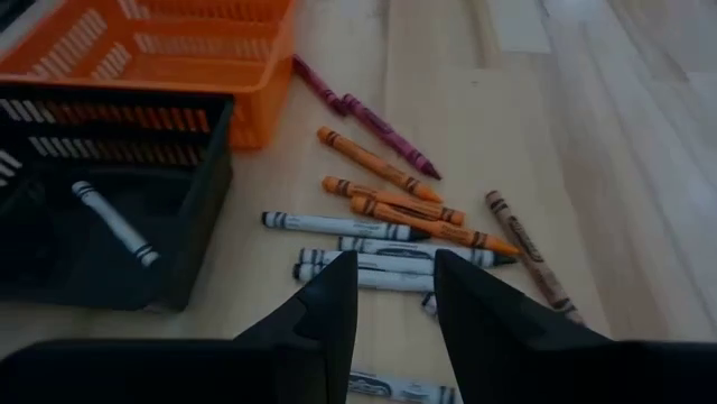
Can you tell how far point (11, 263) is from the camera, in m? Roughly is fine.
It's about 0.19m away.
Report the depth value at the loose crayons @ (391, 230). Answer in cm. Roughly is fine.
Around 19cm.
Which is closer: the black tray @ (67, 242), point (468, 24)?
The black tray @ (67, 242), I think.
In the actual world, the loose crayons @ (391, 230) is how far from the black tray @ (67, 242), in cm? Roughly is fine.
Around 17cm, point to point.
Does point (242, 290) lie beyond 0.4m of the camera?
no
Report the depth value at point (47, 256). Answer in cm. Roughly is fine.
Estimated at 19cm.
